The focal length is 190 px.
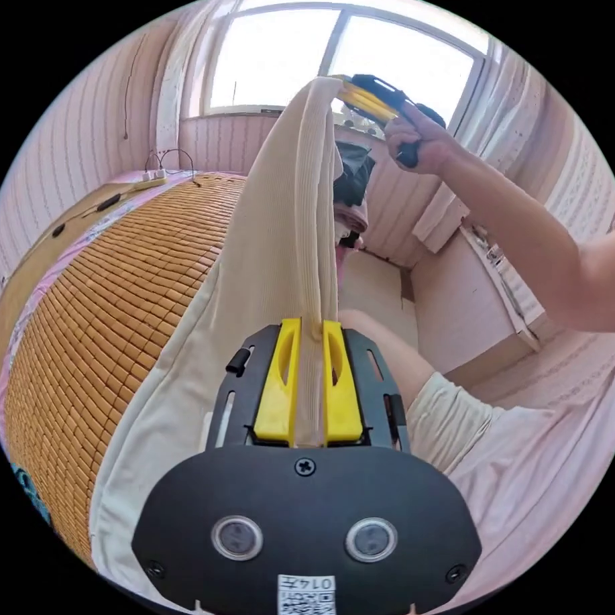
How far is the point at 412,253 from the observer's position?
65.03 inches

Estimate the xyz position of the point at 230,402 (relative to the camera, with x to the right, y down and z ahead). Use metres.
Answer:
(-0.032, 0.038, 0.067)

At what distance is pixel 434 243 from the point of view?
1289 millimetres

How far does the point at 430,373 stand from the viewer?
11.27 inches

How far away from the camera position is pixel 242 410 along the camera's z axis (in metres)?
0.064

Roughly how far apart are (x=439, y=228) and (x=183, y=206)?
1686 mm

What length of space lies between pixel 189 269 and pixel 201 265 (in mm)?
36

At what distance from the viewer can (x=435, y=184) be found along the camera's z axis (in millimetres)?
1108

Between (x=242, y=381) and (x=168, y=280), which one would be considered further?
(x=168, y=280)

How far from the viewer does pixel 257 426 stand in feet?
0.195

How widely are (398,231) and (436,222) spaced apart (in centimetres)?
39.1

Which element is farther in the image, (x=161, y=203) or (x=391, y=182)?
(x=391, y=182)

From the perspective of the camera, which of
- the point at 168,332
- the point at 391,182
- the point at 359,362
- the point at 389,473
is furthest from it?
the point at 391,182

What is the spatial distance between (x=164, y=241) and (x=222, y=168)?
1.502 metres

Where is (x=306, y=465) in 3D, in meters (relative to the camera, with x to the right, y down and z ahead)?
(-0.001, 0.048, 0.045)

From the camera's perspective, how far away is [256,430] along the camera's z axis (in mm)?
58

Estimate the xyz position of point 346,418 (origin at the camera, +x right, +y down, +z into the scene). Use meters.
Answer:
(0.015, 0.042, 0.063)

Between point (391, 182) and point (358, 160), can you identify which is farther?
point (391, 182)

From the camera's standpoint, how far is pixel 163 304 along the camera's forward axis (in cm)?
37.7

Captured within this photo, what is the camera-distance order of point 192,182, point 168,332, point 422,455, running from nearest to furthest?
point 422,455 → point 168,332 → point 192,182

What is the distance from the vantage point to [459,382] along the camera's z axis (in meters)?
0.776

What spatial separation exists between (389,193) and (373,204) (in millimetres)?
170
